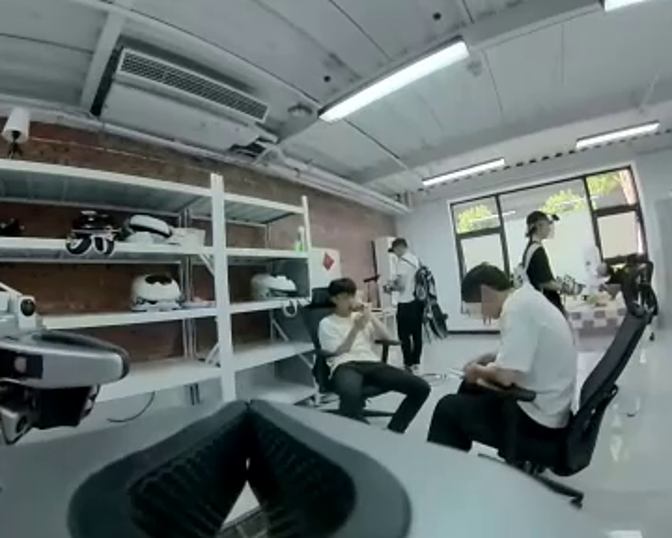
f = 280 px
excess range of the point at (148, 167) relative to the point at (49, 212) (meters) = 0.7
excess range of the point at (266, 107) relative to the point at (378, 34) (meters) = 0.3
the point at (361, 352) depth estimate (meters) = 2.1
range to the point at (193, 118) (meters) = 1.9
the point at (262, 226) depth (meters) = 3.0
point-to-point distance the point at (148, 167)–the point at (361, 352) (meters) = 2.4
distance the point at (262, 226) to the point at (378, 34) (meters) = 2.1
